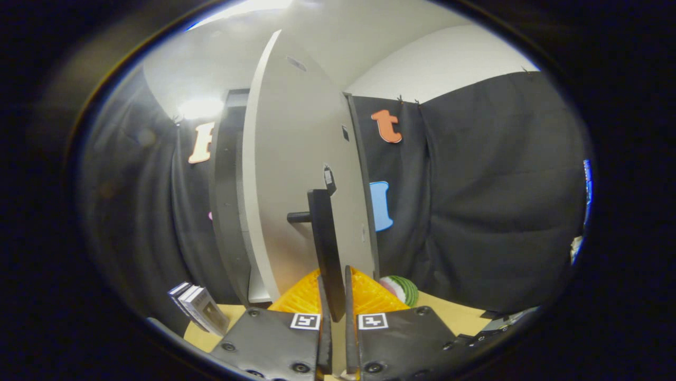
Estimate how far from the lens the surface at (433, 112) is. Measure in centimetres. 32.3
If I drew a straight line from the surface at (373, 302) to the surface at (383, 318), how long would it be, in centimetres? 2.4
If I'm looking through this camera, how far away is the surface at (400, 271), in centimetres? 31.3
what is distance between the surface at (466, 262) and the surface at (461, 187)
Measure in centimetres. 17.2
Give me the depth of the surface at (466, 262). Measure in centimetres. 25.1
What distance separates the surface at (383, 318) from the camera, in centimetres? 5.8
